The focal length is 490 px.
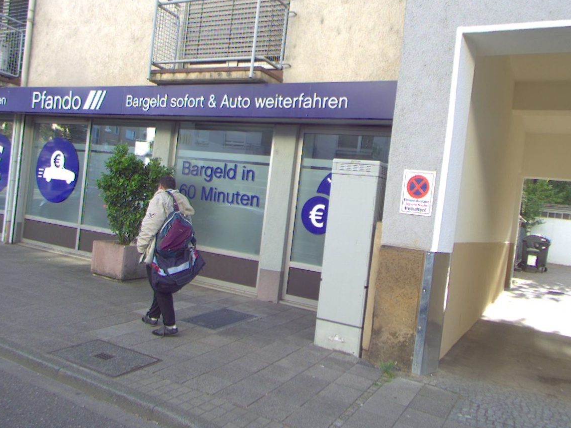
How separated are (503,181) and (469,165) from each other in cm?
419

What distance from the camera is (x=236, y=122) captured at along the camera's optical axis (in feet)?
23.7

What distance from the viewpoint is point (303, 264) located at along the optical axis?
6786 mm

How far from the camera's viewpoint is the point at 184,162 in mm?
7880

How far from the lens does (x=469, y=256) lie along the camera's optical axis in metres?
6.16

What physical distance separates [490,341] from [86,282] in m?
5.61

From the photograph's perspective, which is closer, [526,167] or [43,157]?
[43,157]

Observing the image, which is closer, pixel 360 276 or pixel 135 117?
pixel 360 276

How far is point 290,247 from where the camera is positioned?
690 centimetres

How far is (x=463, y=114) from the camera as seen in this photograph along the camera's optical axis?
182 inches

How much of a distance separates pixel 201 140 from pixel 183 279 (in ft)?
14.1

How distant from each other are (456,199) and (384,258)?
0.85 metres

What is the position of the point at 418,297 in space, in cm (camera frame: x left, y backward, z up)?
(-123, -454, -74)

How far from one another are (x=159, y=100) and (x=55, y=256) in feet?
11.8

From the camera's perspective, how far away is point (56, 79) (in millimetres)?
9290

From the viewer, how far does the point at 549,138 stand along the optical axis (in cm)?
1330

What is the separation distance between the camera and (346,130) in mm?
6551

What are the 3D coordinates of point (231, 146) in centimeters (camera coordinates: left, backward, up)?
(108, -993, 129)

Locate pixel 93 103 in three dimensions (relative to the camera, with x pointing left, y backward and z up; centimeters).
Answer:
(314, -814, 173)

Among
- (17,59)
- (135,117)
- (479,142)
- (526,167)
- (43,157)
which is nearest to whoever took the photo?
(479,142)

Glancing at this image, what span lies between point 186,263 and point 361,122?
2.85 metres

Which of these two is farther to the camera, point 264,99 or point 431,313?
point 264,99

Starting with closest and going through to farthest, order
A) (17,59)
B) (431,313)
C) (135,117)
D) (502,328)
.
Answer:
(431,313)
(502,328)
(135,117)
(17,59)
